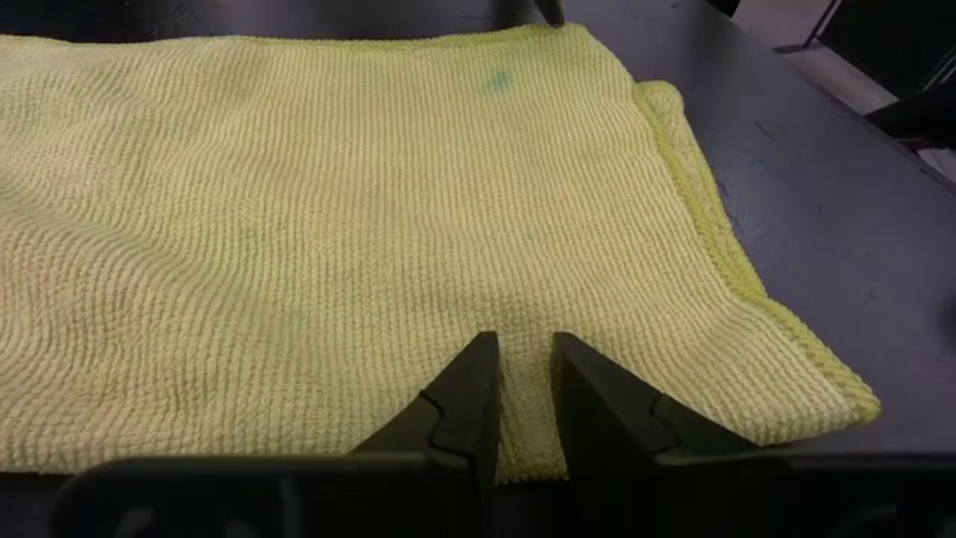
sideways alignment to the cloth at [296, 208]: 6.0 cm to the left
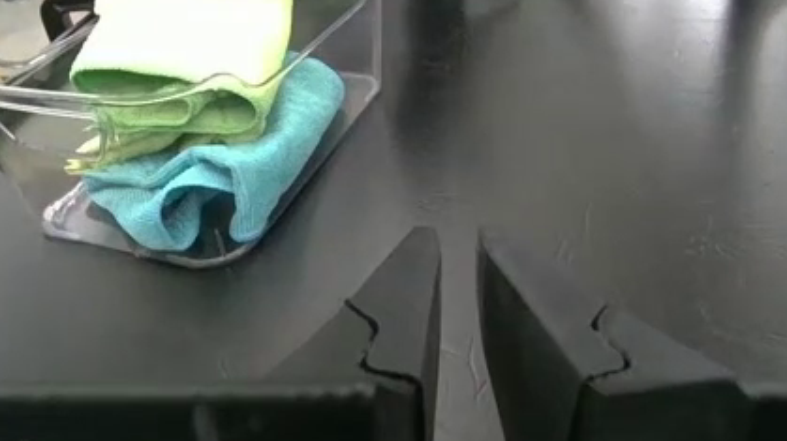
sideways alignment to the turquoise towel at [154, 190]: 13.9 cm to the left
